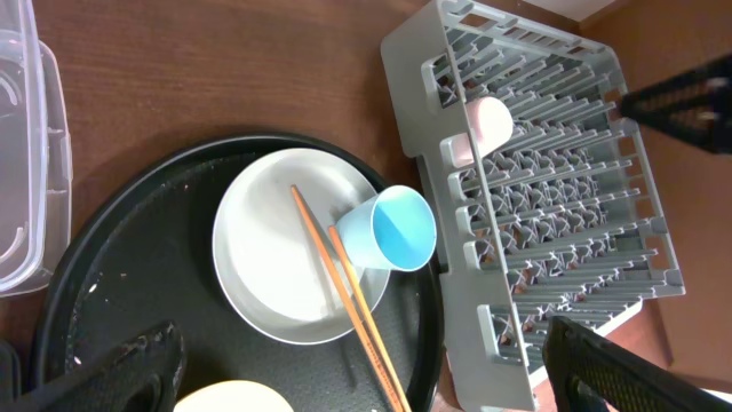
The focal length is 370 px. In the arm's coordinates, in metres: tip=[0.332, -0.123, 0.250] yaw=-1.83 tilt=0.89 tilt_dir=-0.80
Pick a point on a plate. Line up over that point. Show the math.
Plate: at (280, 293)
Going straight down, the gripper lands at: (196, 316)
Gap right in the image ≈ 0.072 m
Gap up in the image ≈ 0.021 m
Image right, in the arm's axes = (cos(yaw), sin(yaw)) = (cos(-1.83), sin(-1.83)) = (-0.256, -0.967)
Image up, in the arm's axes = (-sin(yaw), cos(yaw)) = (0.967, -0.256)
Move = gap right · image right + gap up · image up = 0.072 · (-0.256, -0.967) + 0.021 · (0.967, -0.256) = (0.002, -0.075) m
Goal = tip + move = (0.332, -0.123) + (0.002, -0.075) = (0.334, -0.198) m
Length of the move = √(0.002² + (-0.075)²) = 0.075 m
Lined up already (within 0.02 m)? 0.075 ≥ 0.02, so no
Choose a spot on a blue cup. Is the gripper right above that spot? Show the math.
Blue cup: at (387, 229)
Going straight down, the gripper lands at: (196, 316)
Gap right in the image ≈ 0.159 m
Gap up in the image ≈ 0.086 m
Image right, in the arm's axes = (cos(yaw), sin(yaw)) = (cos(-1.83), sin(-1.83)) = (-0.256, -0.967)
Image up, in the arm's axes = (-sin(yaw), cos(yaw)) = (0.967, -0.256)
Move = gap right · image right + gap up · image up = 0.159 · (-0.256, -0.967) + 0.086 · (0.967, -0.256) = (0.042, -0.176) m
Goal = tip + move = (0.332, -0.123) + (0.042, -0.176) = (0.374, -0.299) m
Length of the move = √(0.042² + (-0.176)²) = 0.181 m
Lined up (within 0.02 m)? 0.181 ≥ 0.02, so no
